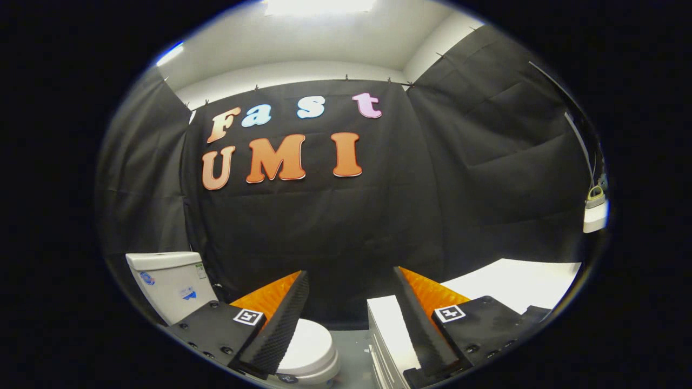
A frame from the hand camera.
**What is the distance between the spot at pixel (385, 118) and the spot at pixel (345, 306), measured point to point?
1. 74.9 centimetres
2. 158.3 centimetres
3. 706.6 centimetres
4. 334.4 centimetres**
2. 158.3 centimetres

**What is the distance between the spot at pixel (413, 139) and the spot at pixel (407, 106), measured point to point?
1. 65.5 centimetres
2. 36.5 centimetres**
2. 36.5 centimetres

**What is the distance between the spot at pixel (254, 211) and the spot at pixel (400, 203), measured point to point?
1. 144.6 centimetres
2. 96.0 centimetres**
2. 96.0 centimetres

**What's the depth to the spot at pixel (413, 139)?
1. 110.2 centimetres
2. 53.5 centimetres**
1. 110.2 centimetres

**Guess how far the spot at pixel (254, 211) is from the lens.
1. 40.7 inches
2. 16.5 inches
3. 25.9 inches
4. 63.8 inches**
1. 40.7 inches

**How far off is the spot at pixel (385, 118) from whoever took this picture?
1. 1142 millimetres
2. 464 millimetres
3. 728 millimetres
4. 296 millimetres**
1. 1142 millimetres

